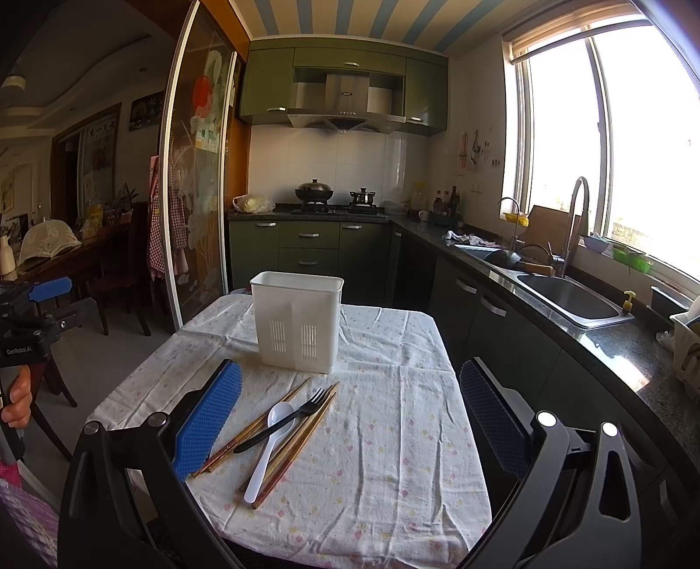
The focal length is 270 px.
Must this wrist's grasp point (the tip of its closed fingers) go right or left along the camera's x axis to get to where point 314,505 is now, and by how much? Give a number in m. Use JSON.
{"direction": "left", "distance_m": 0.038}

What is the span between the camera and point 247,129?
2.088 metres

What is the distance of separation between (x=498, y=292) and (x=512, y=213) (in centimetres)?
97.3

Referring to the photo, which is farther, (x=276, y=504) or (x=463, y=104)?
(x=463, y=104)

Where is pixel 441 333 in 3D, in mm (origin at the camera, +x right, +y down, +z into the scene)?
(416, 197, 1145)

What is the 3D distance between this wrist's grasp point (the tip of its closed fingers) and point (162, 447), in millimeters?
93

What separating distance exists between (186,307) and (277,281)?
1.204 meters

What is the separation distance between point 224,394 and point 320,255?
202.4 centimetres

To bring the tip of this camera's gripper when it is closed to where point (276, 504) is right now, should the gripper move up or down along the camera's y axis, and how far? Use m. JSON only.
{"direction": "down", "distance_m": 0.202}

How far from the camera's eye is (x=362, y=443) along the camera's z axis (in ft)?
1.040

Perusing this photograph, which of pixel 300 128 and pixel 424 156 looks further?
pixel 424 156

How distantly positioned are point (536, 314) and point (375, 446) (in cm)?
51.3

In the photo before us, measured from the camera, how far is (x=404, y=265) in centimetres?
172.6

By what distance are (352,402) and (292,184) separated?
2.345 meters

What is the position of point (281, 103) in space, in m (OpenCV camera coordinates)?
(-0.539, -1.499, 1.750)

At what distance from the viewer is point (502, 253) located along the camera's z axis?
40.44 inches

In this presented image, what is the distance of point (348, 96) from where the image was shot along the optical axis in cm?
182.7

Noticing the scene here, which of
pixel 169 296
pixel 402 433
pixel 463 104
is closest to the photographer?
pixel 402 433

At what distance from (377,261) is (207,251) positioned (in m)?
1.292

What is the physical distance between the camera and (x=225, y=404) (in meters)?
0.094

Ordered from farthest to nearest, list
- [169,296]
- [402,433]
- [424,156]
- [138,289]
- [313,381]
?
[424,156] → [138,289] → [169,296] → [313,381] → [402,433]

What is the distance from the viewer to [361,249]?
2098 mm

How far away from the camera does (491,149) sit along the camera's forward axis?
147.0 centimetres

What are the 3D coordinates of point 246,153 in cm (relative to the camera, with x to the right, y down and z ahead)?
(-95.2, -127.4, 217.8)

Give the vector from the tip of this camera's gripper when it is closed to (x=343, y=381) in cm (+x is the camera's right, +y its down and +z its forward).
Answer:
(-0.8, 11.8, 30.8)

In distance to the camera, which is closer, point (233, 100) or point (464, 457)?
point (464, 457)

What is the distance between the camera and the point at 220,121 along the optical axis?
1.498 meters
